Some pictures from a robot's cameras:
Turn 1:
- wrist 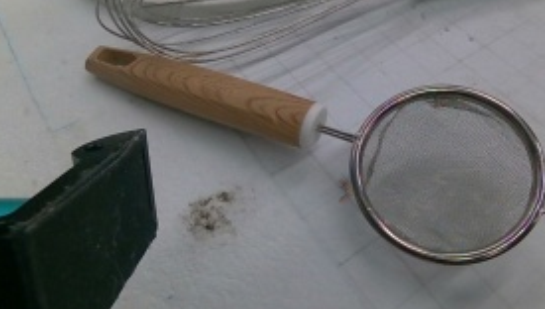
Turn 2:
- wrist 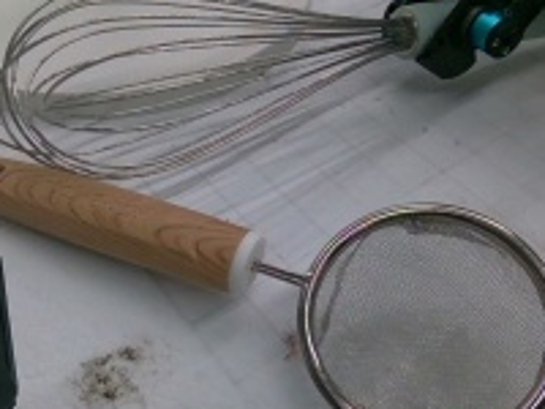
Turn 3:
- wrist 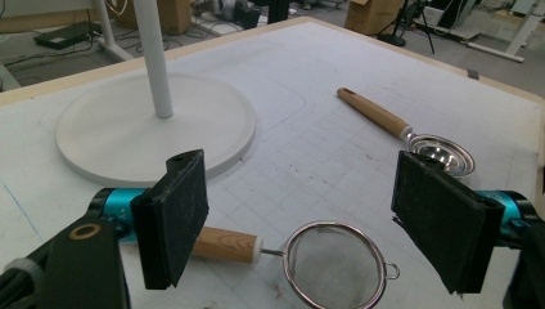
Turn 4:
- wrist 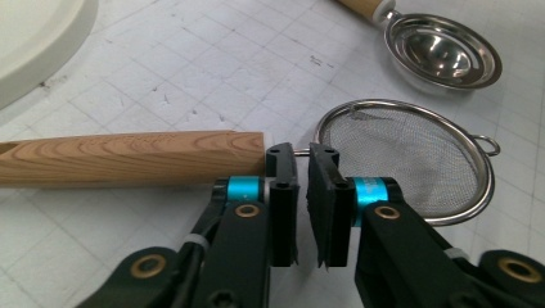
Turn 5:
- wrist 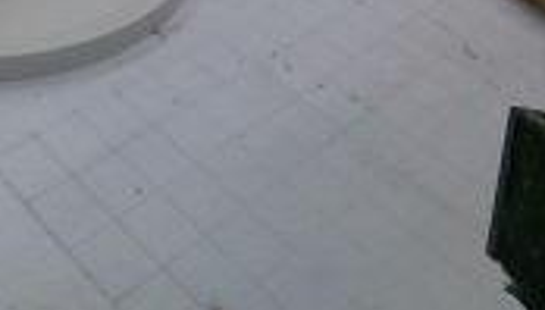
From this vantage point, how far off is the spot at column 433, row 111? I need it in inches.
11.7 in

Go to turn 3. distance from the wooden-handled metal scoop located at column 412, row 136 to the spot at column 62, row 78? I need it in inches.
18.5 in

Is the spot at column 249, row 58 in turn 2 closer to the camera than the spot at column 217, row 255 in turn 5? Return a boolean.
false

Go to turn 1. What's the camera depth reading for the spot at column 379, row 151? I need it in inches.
6.9 in

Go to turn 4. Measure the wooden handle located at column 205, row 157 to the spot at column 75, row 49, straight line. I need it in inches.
4.4 in

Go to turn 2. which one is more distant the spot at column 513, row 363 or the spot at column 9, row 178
the spot at column 9, row 178

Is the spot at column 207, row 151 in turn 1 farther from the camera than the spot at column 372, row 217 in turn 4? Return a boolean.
true

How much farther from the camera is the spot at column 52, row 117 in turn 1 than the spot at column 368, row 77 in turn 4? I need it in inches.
1.5 in

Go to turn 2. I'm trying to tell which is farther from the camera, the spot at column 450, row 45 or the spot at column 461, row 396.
the spot at column 450, row 45

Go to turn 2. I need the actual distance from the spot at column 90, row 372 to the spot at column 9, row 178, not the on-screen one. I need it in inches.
2.9 in

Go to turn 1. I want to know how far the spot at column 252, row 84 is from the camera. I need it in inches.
7.2 in

